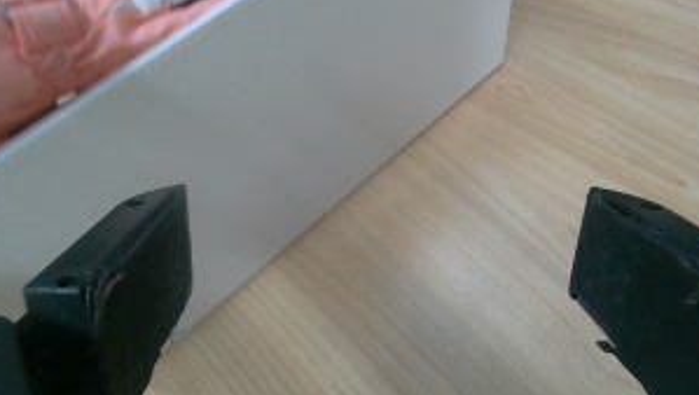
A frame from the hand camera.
> How far into the scene is the surface at x=270, y=375, counting from the camera?
23.8 cm or so.
> camera to the surface at x=648, y=188 distance pls
26.2 cm.
> does the surface at x=676, y=174 sit closer to the lens than the surface at x=183, y=269 does
no
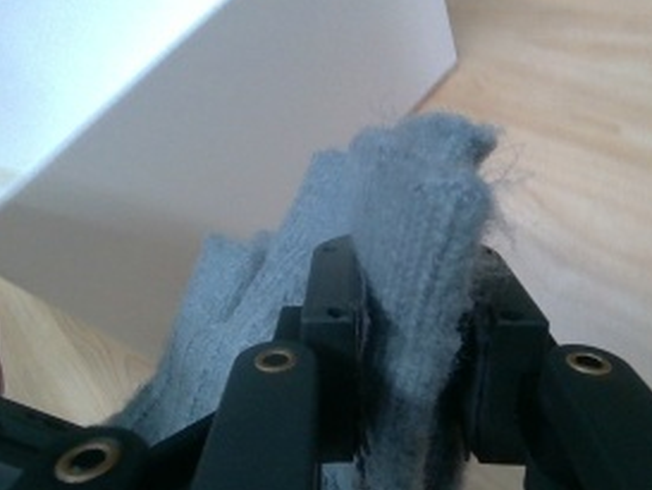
> How far into the scene is the surface at x=471, y=187, counting from the camera?
7.5 cm or so.
> camera to the surface at x=80, y=304 distance pls
24.8 cm.
> does the surface at x=22, y=486 sit closer to the lens than the surface at x=414, y=13 does
yes
